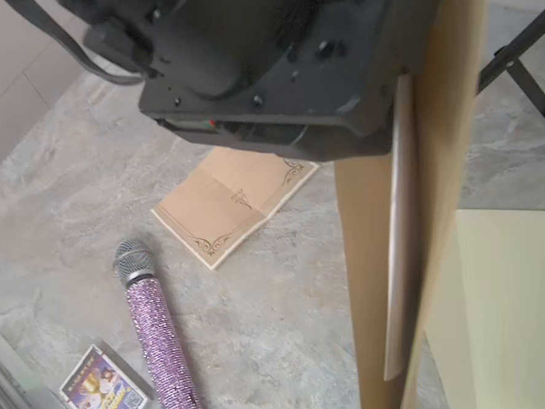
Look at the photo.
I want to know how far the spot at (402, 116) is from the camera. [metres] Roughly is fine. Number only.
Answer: 0.13
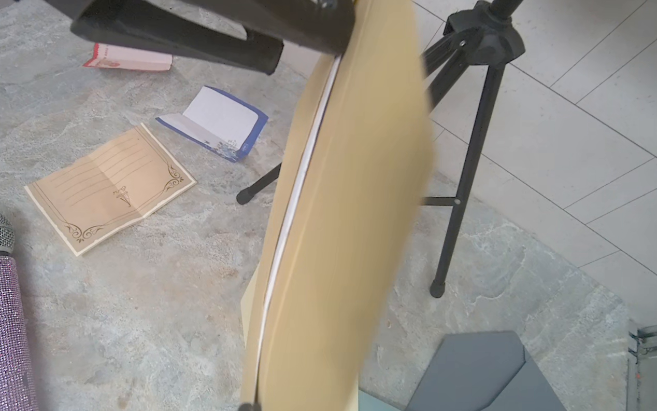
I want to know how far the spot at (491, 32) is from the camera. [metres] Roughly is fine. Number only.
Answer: 0.33
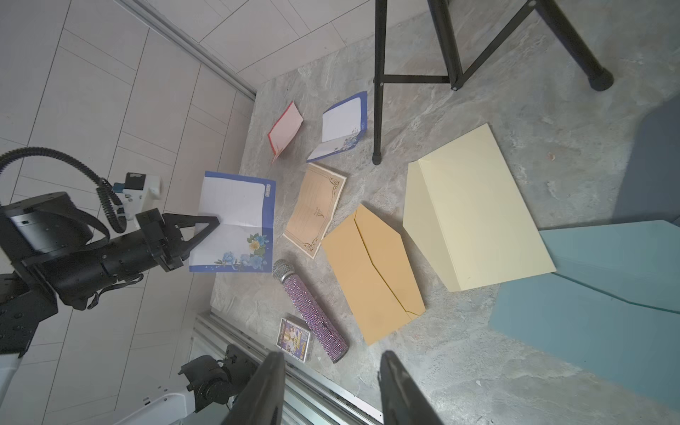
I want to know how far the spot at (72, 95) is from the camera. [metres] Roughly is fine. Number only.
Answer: 0.54
